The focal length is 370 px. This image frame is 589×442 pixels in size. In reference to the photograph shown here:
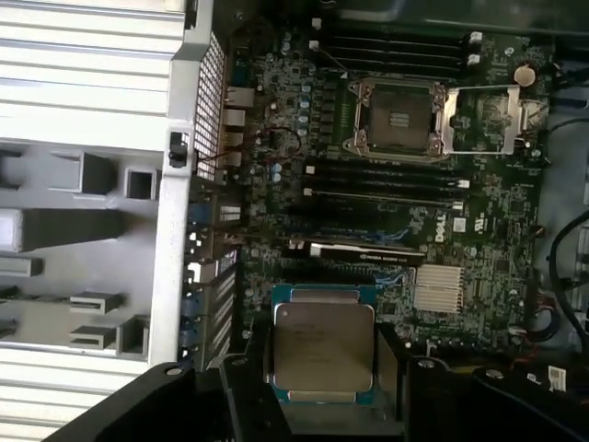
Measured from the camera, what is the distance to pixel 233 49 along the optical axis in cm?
32.7

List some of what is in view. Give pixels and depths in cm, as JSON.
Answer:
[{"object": "green motherboard", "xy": [479, 231], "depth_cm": 35.2}, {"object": "cpu", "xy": [322, 345], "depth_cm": 15.7}]

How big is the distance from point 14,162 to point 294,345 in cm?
38.3

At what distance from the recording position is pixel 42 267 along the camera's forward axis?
378mm

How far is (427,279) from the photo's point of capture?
1.144 feet

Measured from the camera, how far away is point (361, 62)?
34.6 centimetres

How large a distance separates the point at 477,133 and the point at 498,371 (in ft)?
0.965

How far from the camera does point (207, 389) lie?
0.338 feet

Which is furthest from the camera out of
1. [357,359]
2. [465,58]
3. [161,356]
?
[465,58]

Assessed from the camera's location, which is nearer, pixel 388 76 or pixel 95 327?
pixel 388 76

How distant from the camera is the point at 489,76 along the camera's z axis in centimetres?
34.6

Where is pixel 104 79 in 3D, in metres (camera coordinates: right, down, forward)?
(-0.199, -0.152, 0.376)

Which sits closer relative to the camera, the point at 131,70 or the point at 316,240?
the point at 316,240

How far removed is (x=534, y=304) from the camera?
349 millimetres

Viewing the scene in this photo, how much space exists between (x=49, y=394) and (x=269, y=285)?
27.6cm

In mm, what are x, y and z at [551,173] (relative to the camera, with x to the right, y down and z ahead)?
(259, -52, 363)

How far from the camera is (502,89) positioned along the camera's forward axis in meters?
0.346

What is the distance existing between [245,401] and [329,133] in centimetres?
29.1
